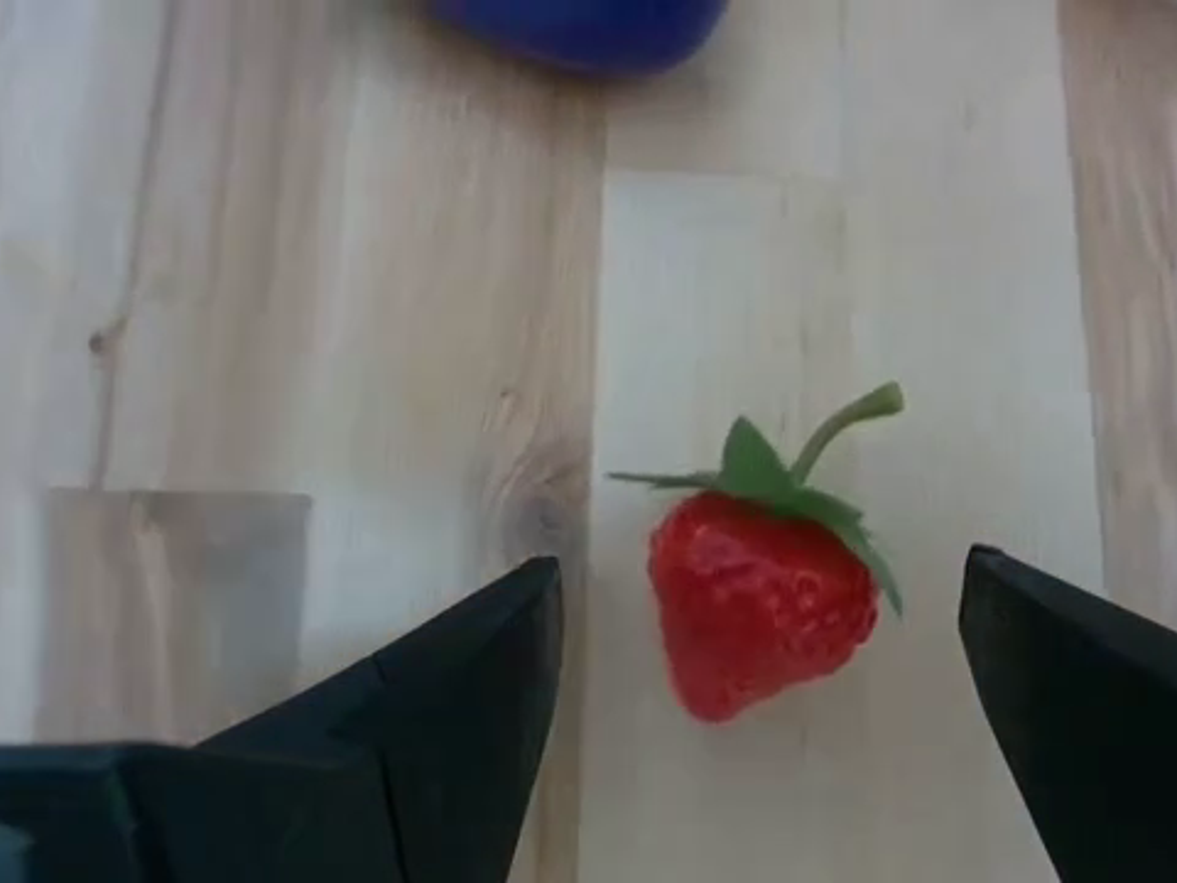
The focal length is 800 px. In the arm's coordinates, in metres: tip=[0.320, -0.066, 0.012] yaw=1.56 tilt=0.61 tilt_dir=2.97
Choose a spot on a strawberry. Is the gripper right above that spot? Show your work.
Strawberry: pixel (756, 584)
Spot straight below the gripper: (758, 588)
Gap right in the image ≈ -0.003 m
Gap up in the image ≈ 0.000 m
Image right, in the arm's axes = (cos(yaw), sin(yaw)) = (cos(1.56), sin(1.56)) = (0.011, 1.000)
Image up, in the arm's axes = (-sin(yaw), cos(yaw)) = (-1.000, 0.011)
Move = gap right × image right + gap up × image up = -0.003 × (0.011, 1.000) + 0.000 × (-1.000, 0.011) = (0.000, -0.003) m
New position = tip + move = (0.320, -0.066) + (0.000, -0.003) = (0.320, -0.069) m
Distance to move = √(0.000² + (-0.003)²) = 0.003 m
Lined up (within 0.02 m)? 0.003 < 0.02, so yes
